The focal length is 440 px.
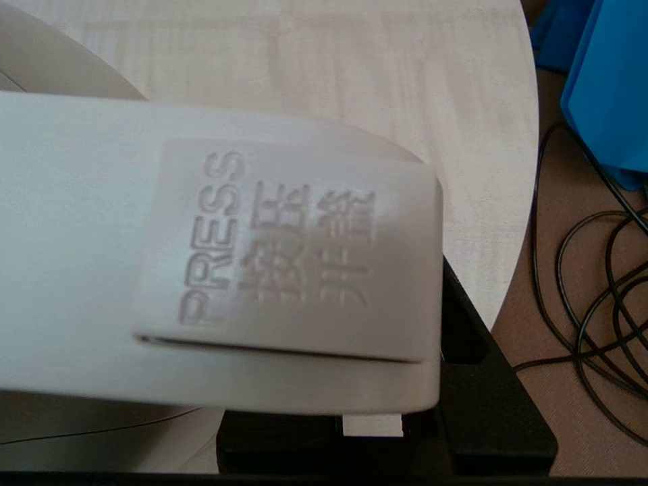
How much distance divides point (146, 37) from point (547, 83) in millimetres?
525

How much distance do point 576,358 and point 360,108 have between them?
414 mm

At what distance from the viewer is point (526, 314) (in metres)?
0.501

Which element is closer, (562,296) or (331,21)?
(331,21)

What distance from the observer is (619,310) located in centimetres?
49.8

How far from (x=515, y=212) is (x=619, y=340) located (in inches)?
14.36

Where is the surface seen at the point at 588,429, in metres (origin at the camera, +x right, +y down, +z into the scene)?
(0.292, 0.206, 0.474)

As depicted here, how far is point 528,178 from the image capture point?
227 mm

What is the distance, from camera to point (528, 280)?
0.510 m

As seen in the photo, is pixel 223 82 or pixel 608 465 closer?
pixel 223 82

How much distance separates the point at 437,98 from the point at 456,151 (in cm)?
3.4

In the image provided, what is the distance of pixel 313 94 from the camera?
24.5 cm

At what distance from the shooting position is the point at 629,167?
49.4cm

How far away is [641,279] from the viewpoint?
501mm

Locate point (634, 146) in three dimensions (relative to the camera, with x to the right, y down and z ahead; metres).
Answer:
(0.347, -0.108, 0.482)

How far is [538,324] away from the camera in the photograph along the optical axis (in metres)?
0.498

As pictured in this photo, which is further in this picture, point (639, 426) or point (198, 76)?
point (639, 426)

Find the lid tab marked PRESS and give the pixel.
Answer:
[270,243]
